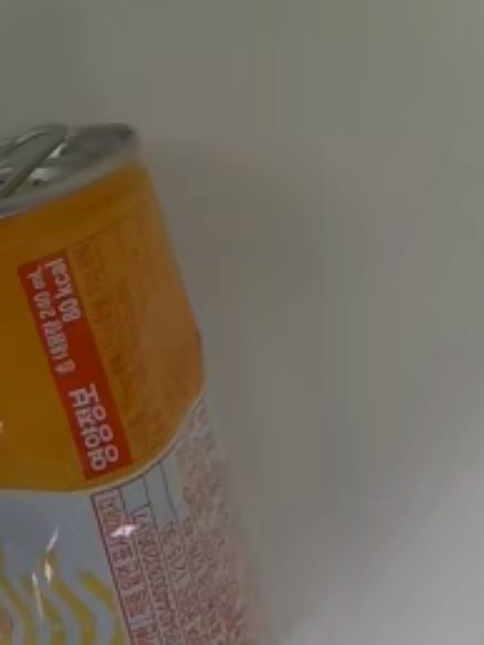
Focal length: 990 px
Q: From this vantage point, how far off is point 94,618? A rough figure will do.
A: approx. 0.16m
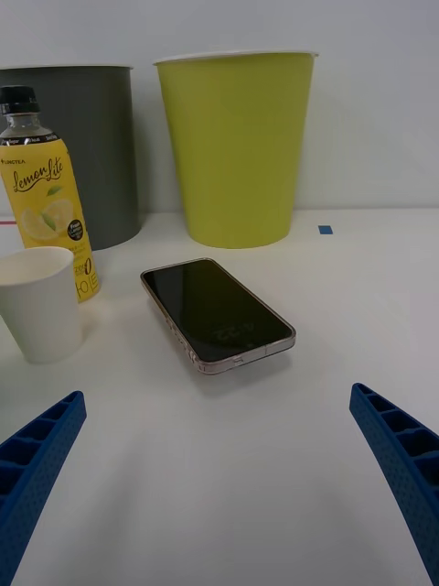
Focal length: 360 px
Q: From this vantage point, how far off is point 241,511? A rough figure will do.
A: approx. 0.19m
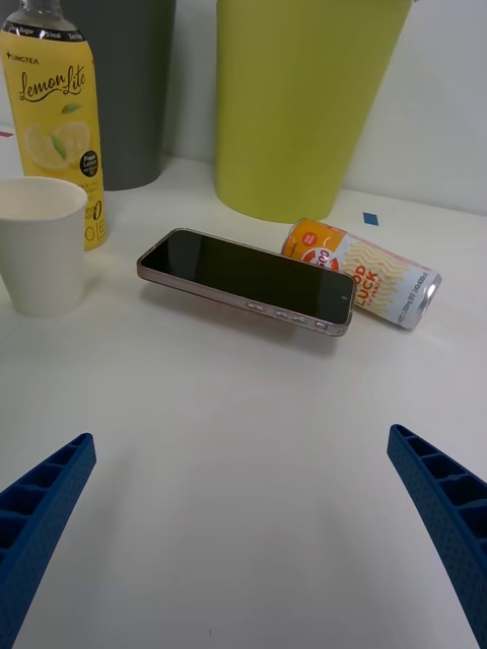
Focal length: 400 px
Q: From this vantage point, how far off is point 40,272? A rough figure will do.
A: approx. 0.26m
